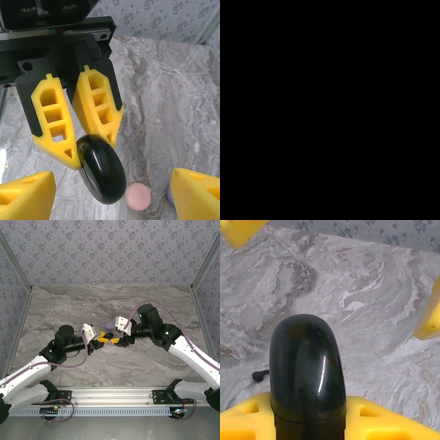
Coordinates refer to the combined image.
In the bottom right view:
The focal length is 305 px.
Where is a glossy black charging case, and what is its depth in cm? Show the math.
Position in the image: (307, 379)
Endpoints: (271, 395), (345, 392)
Span in pixels = sqrt((345 - 271)^2 + (395 - 392)^2) = 74 px
Actual span: about 1.9 cm
Distance from the camera = focal length * actual span / span in pixels = 305 * 1.9 / 74 = 7.8 cm
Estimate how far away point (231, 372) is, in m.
0.400
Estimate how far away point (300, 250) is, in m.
0.654
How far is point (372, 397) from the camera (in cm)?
37.0
